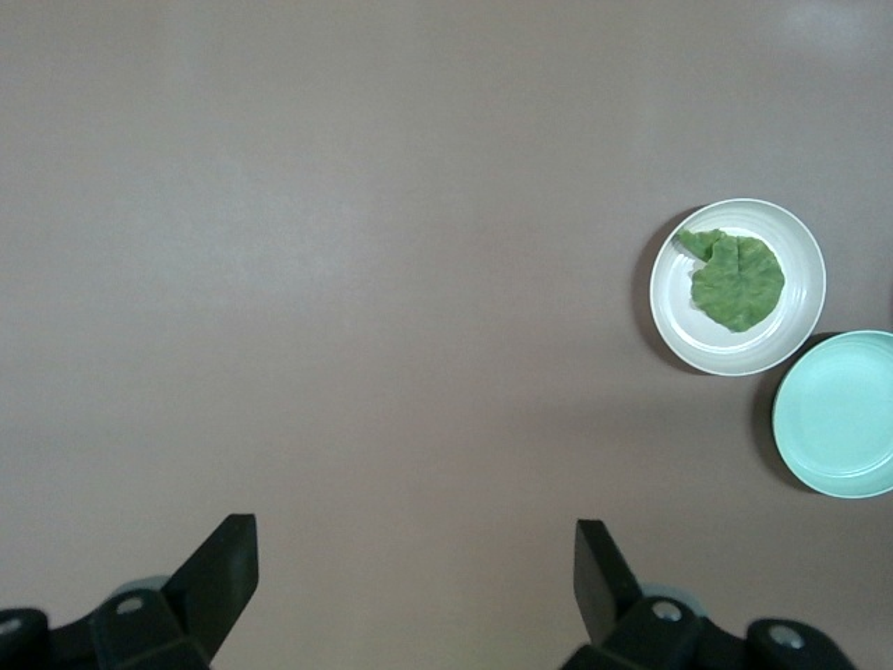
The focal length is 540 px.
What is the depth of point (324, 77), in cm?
59.6
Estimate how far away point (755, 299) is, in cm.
61.3
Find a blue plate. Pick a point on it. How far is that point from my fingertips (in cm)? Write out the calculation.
Where the fingertips would meet: at (416, 545), depth ≈ 16.4 cm
Blue plate: at (832, 412), depth ≈ 63.4 cm
Ahead = object depth - fingertip depth = 63.4 - 16.4 = 47.0 cm
Right of the fingertips ≈ 46.2 cm
Down from the fingertips ≈ 2.2 cm
Distance = √(ahead² + right² + down²) = √(47.0² + 46.2² + 2.2²) = 65.9 cm
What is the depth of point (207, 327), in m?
0.626
